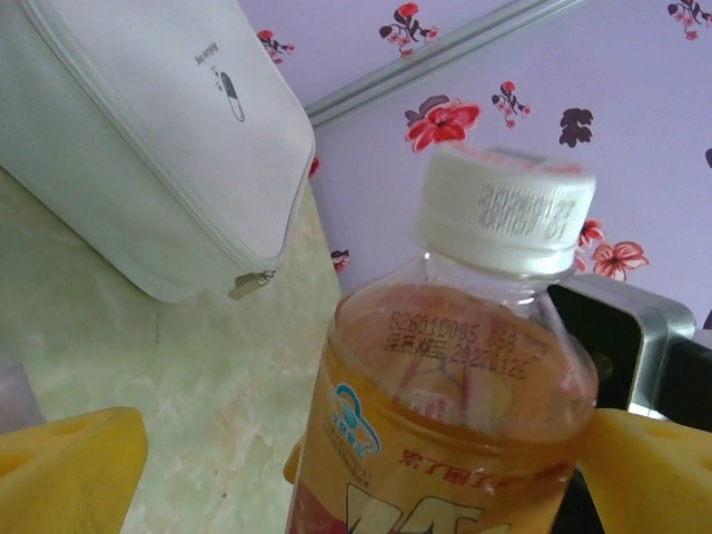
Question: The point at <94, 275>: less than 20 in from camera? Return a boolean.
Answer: true

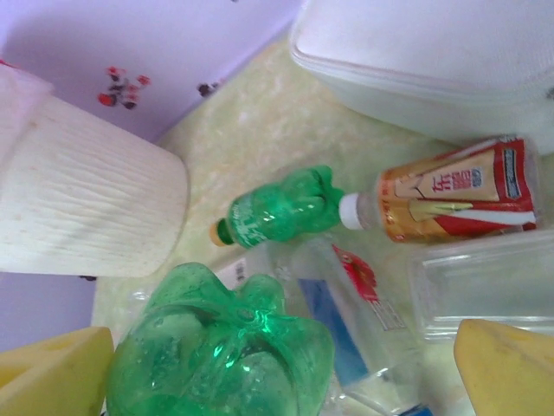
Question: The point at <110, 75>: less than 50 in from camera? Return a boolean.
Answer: true

